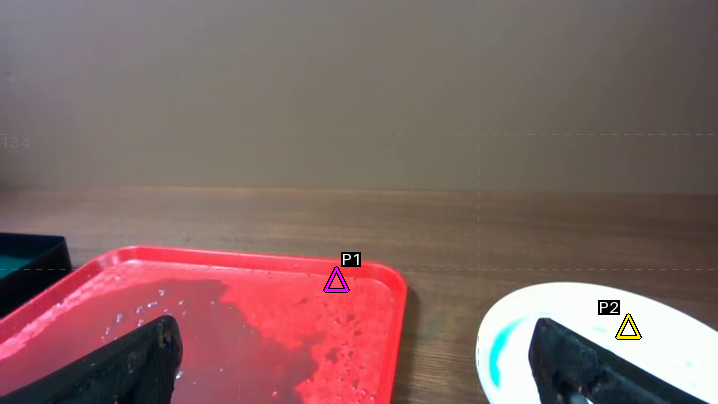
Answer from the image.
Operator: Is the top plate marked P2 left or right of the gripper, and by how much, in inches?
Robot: right by 9.1 inches
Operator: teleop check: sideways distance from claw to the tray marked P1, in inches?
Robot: left by 1.0 inches
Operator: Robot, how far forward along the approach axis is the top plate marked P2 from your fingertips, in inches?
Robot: 6.5 inches
